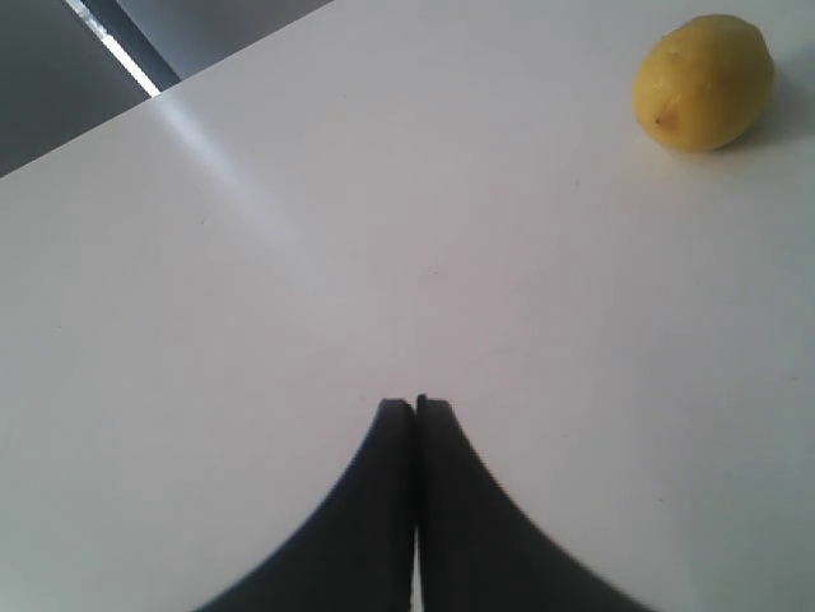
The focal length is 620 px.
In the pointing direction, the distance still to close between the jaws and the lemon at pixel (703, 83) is 178 millimeters.
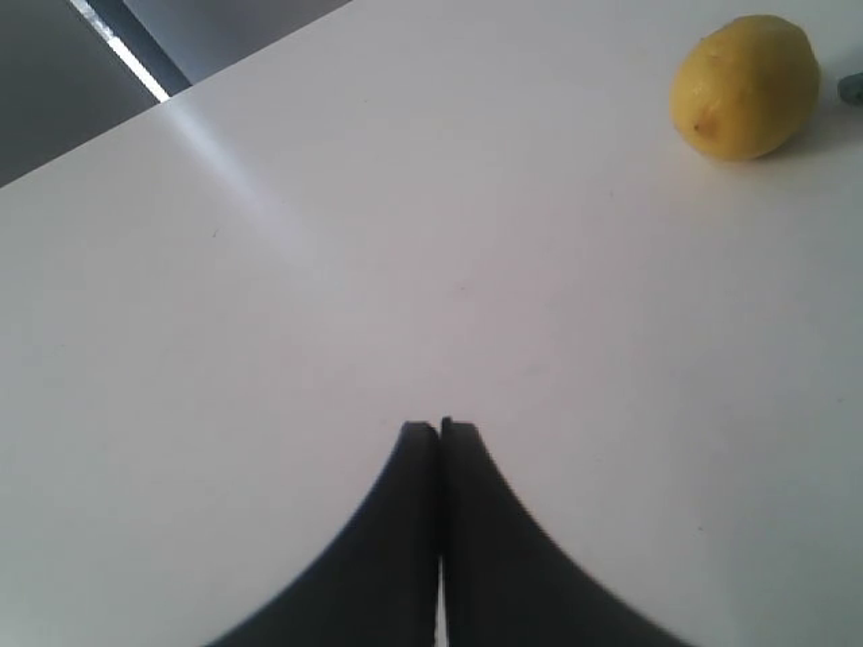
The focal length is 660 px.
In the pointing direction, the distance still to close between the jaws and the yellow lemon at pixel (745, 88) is 178 millimeters.
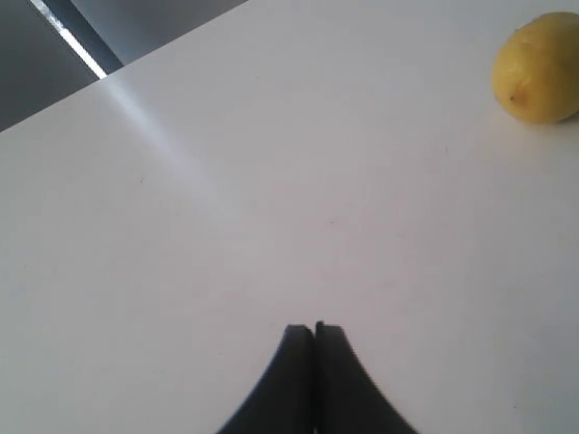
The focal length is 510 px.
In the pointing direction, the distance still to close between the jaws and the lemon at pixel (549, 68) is 178 millimeters.
